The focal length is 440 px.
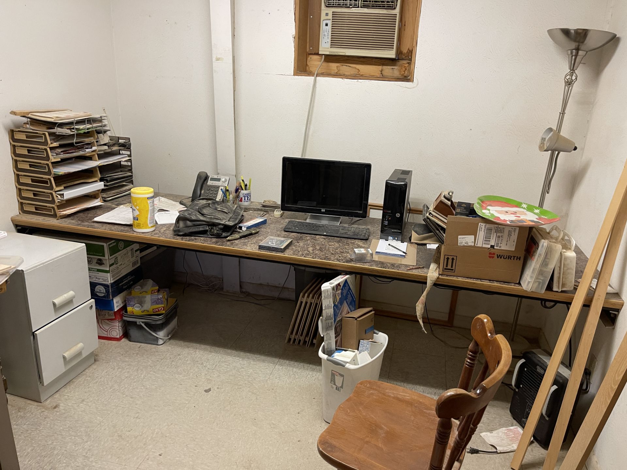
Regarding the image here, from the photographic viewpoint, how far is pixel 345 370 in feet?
6.35

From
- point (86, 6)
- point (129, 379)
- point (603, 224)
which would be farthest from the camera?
point (86, 6)

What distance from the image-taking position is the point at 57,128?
2.35m

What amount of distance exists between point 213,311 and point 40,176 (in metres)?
1.32

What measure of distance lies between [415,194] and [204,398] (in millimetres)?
1708

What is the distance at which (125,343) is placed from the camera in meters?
2.63

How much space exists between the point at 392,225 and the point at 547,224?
0.82 m

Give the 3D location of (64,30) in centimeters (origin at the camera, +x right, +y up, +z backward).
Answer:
(-146, 120, -261)

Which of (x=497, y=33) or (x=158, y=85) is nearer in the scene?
(x=497, y=33)

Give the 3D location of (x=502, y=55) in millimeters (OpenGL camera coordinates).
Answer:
(1045, 992, -2449)

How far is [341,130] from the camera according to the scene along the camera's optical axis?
2799 mm

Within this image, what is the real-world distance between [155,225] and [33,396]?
101 cm

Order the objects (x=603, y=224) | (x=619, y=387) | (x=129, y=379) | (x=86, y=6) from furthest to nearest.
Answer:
(x=86, y=6), (x=129, y=379), (x=603, y=224), (x=619, y=387)

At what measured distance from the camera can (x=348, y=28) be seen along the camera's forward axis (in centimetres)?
265

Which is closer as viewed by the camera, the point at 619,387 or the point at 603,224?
the point at 619,387

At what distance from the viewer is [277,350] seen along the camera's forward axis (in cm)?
264

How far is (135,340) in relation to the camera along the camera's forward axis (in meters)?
2.64

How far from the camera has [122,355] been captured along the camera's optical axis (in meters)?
2.51

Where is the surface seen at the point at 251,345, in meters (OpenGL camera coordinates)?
(-0.37, -0.66, -2.67)

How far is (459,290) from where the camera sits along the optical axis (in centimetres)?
277

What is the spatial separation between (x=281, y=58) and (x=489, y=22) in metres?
1.21

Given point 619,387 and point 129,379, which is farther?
point 129,379

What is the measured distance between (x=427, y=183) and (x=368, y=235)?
59cm
